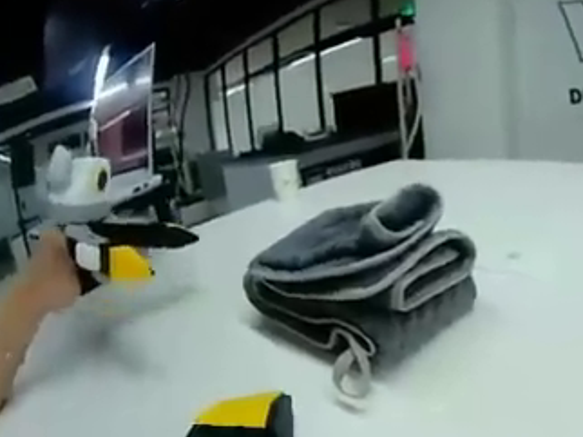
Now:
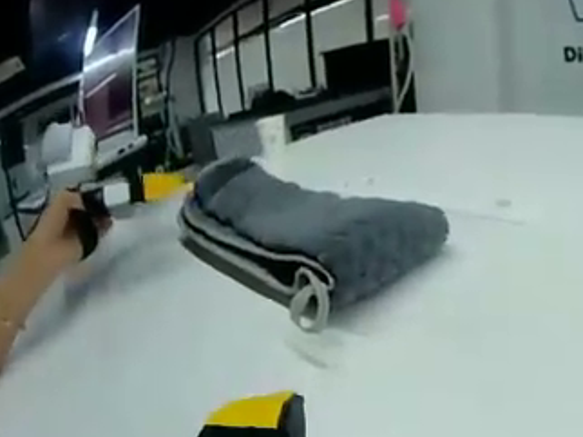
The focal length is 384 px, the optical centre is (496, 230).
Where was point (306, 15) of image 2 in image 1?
[316, 55]
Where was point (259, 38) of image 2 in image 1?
[269, 78]
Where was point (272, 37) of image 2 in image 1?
[282, 76]
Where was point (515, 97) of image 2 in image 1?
[522, 140]
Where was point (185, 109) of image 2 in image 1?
[195, 145]
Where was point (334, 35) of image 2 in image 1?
[342, 76]
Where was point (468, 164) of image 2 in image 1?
[481, 214]
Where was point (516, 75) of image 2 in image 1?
[523, 118]
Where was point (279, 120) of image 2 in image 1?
[292, 165]
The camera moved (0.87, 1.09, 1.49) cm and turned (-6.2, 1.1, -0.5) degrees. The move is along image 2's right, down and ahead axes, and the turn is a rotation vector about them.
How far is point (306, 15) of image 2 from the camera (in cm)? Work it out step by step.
Same point in image 1: (316, 55)
Lens distortion: too large to triangulate
Depth by eye: about 364.8 cm
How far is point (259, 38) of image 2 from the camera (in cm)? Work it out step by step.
Same point in image 1: (269, 78)
Lens distortion: too large to triangulate
Depth by eye: about 412.8 cm
